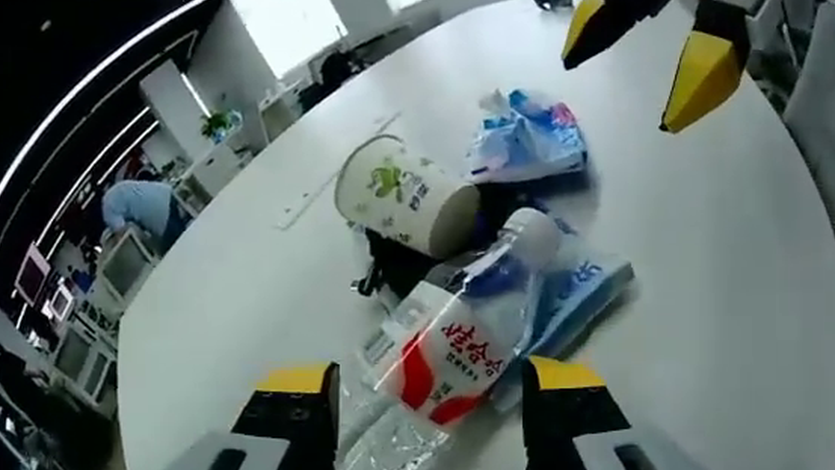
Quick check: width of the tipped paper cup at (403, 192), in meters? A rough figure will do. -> 0.06 m
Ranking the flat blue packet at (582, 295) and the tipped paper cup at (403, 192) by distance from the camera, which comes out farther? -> the tipped paper cup
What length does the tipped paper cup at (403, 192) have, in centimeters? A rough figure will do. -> 10 cm
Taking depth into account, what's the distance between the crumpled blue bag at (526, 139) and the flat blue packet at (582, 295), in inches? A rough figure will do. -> 5 in
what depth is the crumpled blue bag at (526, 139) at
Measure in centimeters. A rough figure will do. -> 22 cm
